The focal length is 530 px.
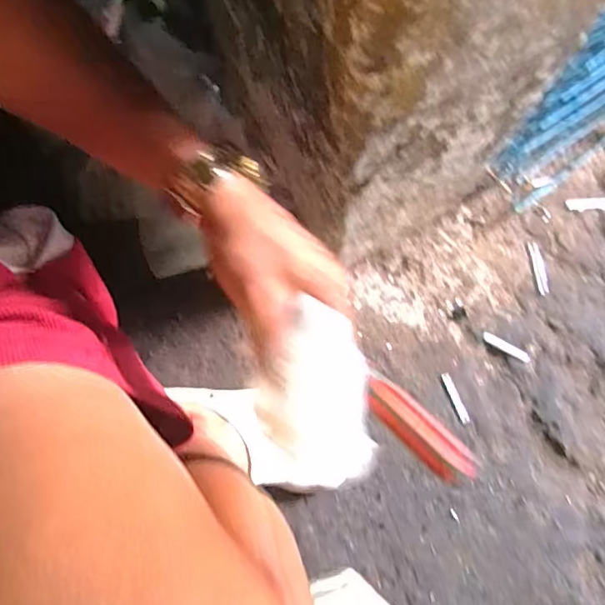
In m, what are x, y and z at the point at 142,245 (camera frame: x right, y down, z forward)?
(-0.210, -0.075, 0.698)

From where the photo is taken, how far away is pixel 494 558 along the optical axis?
63.0 cm

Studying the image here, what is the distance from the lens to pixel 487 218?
698mm

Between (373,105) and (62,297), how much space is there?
0.265m

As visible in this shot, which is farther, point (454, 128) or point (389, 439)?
point (389, 439)

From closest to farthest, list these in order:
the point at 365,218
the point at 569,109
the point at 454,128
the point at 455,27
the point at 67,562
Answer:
the point at 67,562 < the point at 455,27 < the point at 454,128 < the point at 365,218 < the point at 569,109

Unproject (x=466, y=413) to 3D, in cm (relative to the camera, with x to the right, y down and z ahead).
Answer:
(20.6, 14.0, 66.5)

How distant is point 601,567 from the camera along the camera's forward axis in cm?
63.0

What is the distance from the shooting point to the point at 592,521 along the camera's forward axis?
64.1 centimetres

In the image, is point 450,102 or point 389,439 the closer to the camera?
point 450,102

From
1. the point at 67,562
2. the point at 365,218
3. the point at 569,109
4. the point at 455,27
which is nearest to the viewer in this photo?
the point at 67,562

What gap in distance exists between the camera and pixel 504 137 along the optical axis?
53.0cm

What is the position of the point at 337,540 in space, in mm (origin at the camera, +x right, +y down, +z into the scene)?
(43, 288, 640)

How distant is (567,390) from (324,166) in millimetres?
443

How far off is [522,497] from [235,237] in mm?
536

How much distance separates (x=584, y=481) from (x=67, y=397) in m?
0.627

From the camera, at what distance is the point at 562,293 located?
684mm

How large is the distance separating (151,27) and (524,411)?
69.2 centimetres

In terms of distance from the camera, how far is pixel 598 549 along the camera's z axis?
25.01 inches

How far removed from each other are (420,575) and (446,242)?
0.412 m

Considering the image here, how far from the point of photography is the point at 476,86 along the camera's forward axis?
37.3 cm

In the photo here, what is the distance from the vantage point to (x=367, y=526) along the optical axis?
64.3cm

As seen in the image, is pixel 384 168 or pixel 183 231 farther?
pixel 183 231
